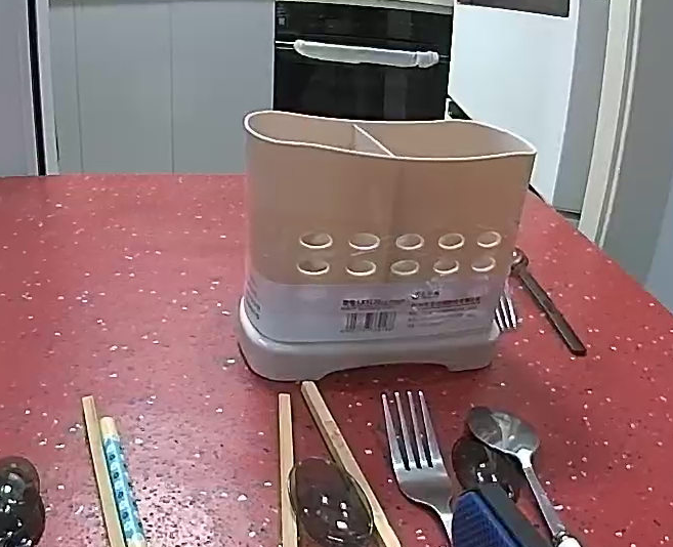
> Looking at this photo, what's the depth of point <480, 59>?
Approximately 1.200 m.
> Looking at this photo, what's the depth of point <513, 130>?
Approximately 0.993 m.
> Looking at this photo, what's the depth of point <238, 79>?
Approximately 2.105 m.
> Looking at this photo, what's the depth of point <563, 115>?
Approximately 0.759 m.
